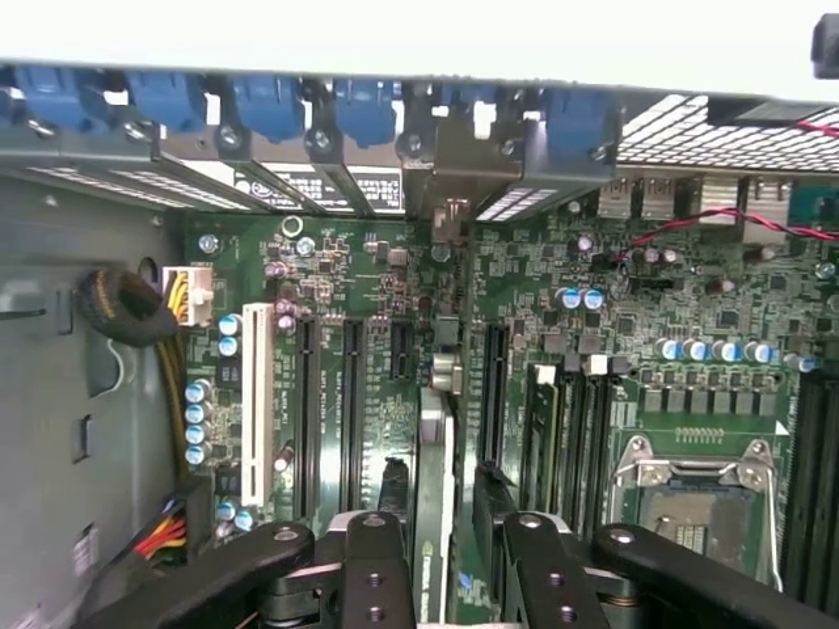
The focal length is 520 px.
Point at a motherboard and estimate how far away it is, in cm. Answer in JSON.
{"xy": [564, 346], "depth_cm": 22.5}
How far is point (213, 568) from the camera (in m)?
0.086
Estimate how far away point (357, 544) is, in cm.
9.4
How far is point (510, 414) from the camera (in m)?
0.230
